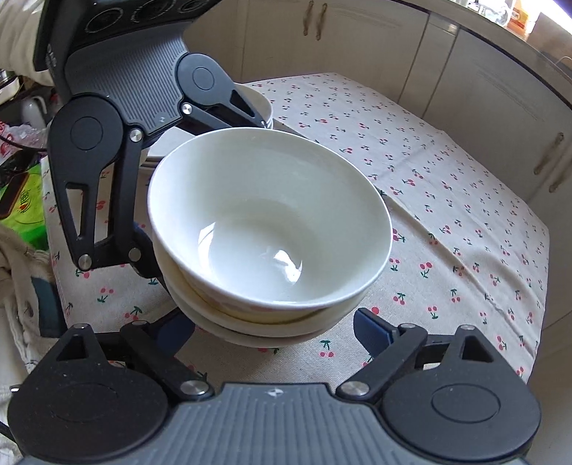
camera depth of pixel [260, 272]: 13.7 cm
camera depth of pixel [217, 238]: 13.9 cm
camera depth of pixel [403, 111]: 46.2 cm
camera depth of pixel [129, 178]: 12.4 cm
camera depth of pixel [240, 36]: 100.3 cm
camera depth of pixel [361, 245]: 12.5 cm
